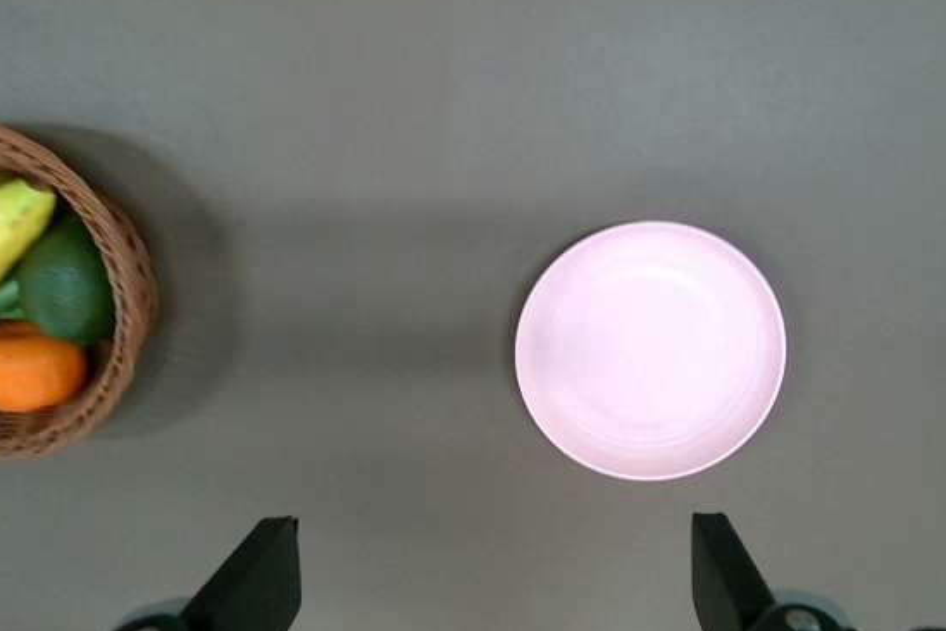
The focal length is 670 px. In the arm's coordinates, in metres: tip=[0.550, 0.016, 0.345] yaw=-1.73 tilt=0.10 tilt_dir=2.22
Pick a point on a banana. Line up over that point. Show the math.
Banana: at (16, 207)
Spot straight below the gripper: (550, 282)
Offset right in the image ≈ -0.338 m
Offset up in the image ≈ 0.064 m
Image right, in the arm's axes = (cos(yaw), sin(yaw)) = (cos(-1.73), sin(-1.73)) = (-0.159, -0.987)
Image up, in the arm's axes = (-sin(yaw), cos(yaw)) = (0.987, -0.159)
Move = offset right × image right + offset up × image up = -0.338 × (-0.159, -0.987) + 0.064 × (0.987, -0.159) = (0.117, 0.323) m
Goal = tip + move = (0.550, 0.016) + (0.117, 0.323) = (0.667, 0.339) m
Length of the move = √(0.117² + 0.323²) = 0.344 m
Lined up before moving (within 0.02 m)? 0.344 ≥ 0.02, so no
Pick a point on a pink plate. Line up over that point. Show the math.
Pink plate: at (652, 324)
Spot straight below the gripper: (550, 282)
Offset right in the image ≈ 0.075 m
Offset up in the image ≈ -0.034 m
Image right, in the arm's axes = (cos(yaw), sin(yaw)) = (cos(-1.73), sin(-1.73)) = (-0.159, -0.987)
Image up, in the arm's axes = (-sin(yaw), cos(yaw)) = (0.987, -0.159)
Move = offset right × image right + offset up × image up = 0.075 × (-0.159, -0.987) + (-0.034) × (0.987, -0.159) = (-0.045, -0.069) m
Goal = tip + move = (0.550, 0.016) + (-0.045, -0.069) = (0.505, -0.053) m
Length of the move = √((-0.045)² + (-0.069)²) = 0.082 m
Lined up before moving (within 0.02 m)? 0.082 ≥ 0.02, so no
